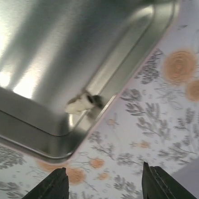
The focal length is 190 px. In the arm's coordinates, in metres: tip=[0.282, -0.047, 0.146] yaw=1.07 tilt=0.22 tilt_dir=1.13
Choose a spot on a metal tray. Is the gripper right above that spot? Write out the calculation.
Metal tray: pixel (49, 135)
Spot straight below the gripper: (84, 92)
Error right in the picture ~ -0.045 m
Error up in the picture ~ -0.051 m
Picture right, in the arm's axes = (cos(yaw), sin(yaw)) = (cos(1.07), sin(1.07)) = (0.480, 0.877)
Picture up, in the arm's axes = (-sin(yaw), cos(yaw)) = (-0.877, 0.480)
Move = error right * picture right + error up * picture up = -0.045 * (0.480, 0.877) + (-0.051) * (-0.877, 0.480) = (0.023, -0.064) m
New position = tip + move = (0.282, -0.047) + (0.023, -0.064) = (0.305, -0.111) m
Distance to move = sqrt(0.023**2 + (-0.064)**2) = 0.068 m
Lined up (within 0.02 m)? 0.068 >= 0.02, so no
